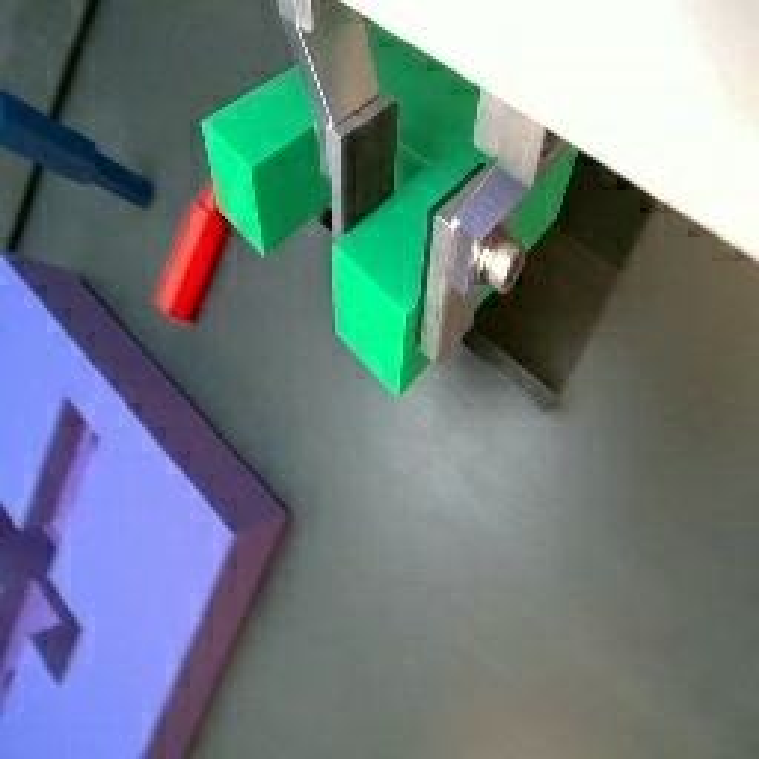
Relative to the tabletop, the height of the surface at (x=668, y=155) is 170mm.
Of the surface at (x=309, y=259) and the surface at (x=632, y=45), the surface at (x=632, y=45) is higher.
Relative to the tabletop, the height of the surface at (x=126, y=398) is 51mm.
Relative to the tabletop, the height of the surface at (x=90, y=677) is 54mm.
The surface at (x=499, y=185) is 121mm above the tabletop.
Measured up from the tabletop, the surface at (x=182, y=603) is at 54mm.
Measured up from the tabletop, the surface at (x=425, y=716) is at 0mm.
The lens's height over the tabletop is 242mm.
